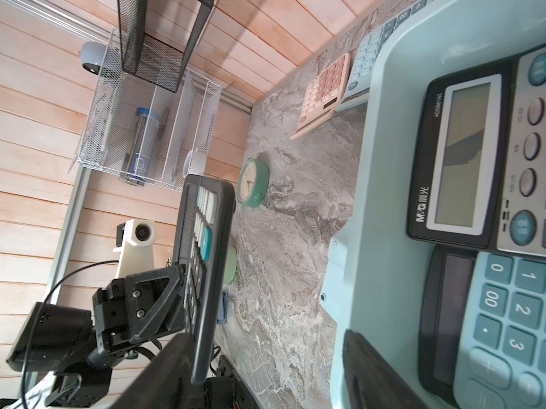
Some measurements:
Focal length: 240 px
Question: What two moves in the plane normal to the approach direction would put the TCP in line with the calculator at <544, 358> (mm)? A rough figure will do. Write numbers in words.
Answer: One hundred sixty millimetres right; forty-nine millimetres down

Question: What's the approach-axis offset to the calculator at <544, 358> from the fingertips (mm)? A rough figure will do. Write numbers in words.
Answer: Twenty-nine millimetres

